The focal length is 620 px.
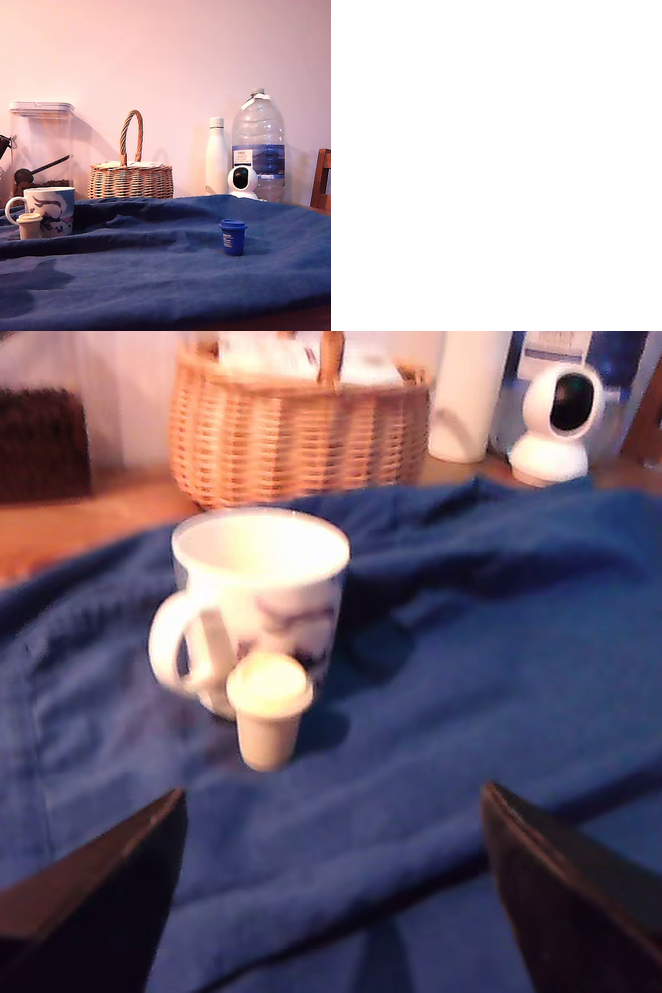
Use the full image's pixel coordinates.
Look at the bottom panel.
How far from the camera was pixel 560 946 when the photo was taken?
94 millimetres

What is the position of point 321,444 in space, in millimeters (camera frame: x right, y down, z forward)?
(-7, -162, 465)

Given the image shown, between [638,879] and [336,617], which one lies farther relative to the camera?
[336,617]

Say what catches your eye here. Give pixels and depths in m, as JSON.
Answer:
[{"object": "mug", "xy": [261, 594], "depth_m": 0.261}, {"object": "cream capsule", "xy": [269, 711], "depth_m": 0.249}]

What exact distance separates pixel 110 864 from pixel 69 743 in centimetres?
19.6

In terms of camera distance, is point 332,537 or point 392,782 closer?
point 392,782

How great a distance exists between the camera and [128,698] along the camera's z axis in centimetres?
30.0

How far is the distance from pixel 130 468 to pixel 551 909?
0.62 metres

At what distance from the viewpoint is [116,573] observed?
0.36 m

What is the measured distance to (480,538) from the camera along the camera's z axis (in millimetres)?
413

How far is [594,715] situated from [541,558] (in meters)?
0.13

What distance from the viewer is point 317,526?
31.6 cm

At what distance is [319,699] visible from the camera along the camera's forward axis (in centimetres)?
32.1

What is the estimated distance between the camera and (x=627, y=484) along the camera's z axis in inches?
27.82

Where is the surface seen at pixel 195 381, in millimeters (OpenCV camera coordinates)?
(-101, -209, 463)

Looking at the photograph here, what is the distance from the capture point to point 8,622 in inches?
12.68

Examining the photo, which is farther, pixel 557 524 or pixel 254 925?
pixel 557 524

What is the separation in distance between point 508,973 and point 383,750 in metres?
0.11
